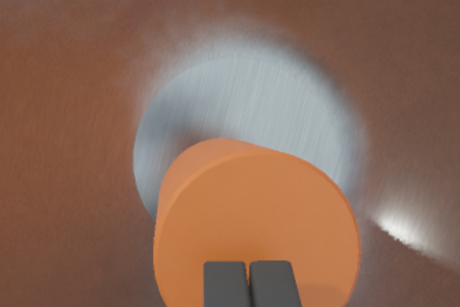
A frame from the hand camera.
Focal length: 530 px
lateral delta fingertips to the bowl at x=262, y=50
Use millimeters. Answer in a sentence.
The left-right offset of the bowl at x=262, y=50 with respect to the end effector is 13 millimeters to the right.

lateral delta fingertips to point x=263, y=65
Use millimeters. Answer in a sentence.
The left-right offset of point x=263, y=65 with respect to the end effector is 14 millimeters to the right.

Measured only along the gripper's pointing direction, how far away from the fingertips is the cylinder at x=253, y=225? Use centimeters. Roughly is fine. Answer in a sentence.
Projected onto the approach axis, the distance from the fingertips to the cylinder at x=253, y=225 comes to 1 centimeter.

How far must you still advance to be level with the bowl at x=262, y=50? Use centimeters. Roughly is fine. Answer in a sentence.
The approach depth from the fingertips to the bowl at x=262, y=50 is about 11 centimeters.

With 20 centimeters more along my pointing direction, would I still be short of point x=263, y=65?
No

